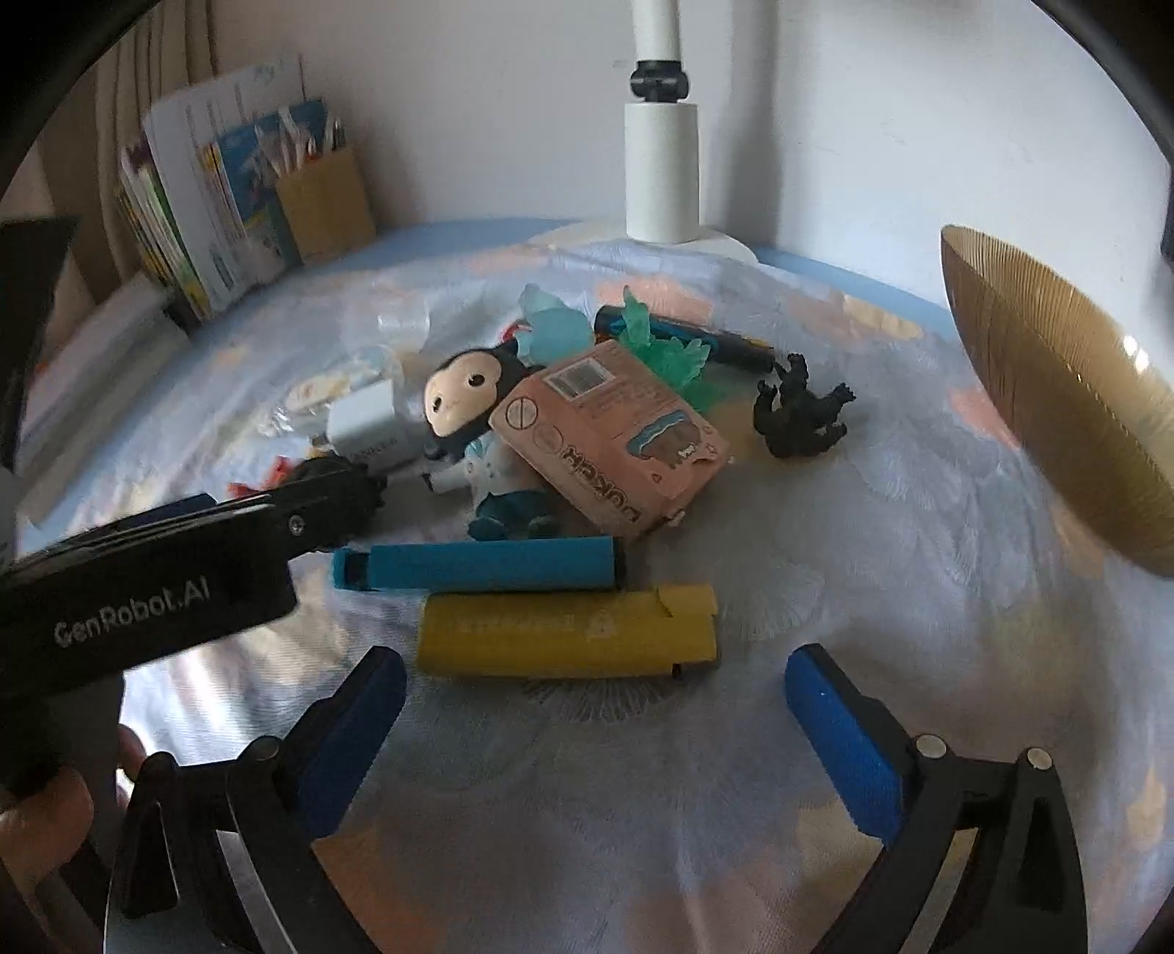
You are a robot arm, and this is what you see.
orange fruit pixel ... No orange fruit in this image
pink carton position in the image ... (608, 434)
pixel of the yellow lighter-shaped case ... (565, 635)
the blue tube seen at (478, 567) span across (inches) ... 0.5
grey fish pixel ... Not in this picture
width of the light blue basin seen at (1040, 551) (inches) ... No light blue basin visible
